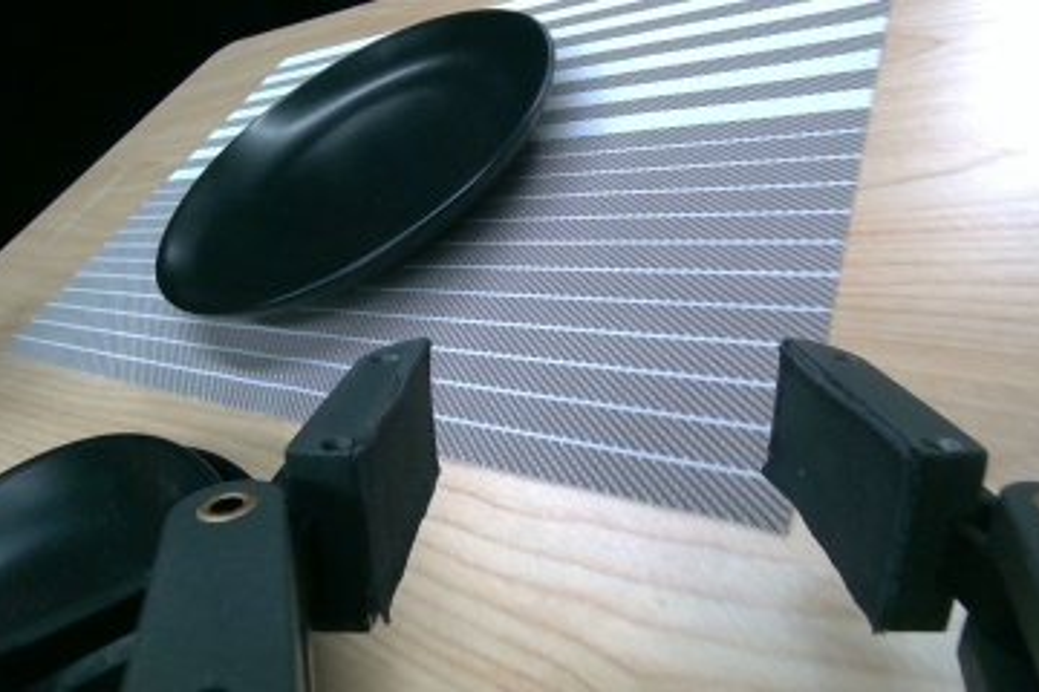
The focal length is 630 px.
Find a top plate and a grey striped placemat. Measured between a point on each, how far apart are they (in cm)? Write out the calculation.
Top plate: at (353, 171), depth ≈ 32.3 cm
Grey striped placemat: at (607, 301), depth ≈ 20.4 cm
Gap in the image plane ≈ 14.2 cm
Depth gap = 32.3 − 20.4 = 11.9 cm
Straight-line distance = √(gap in the image plane² + depth gap²) = √(14.2² + 11.9²) = 18.5 cm
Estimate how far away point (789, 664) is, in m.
0.12
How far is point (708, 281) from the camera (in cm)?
19.3
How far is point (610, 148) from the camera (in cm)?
25.5
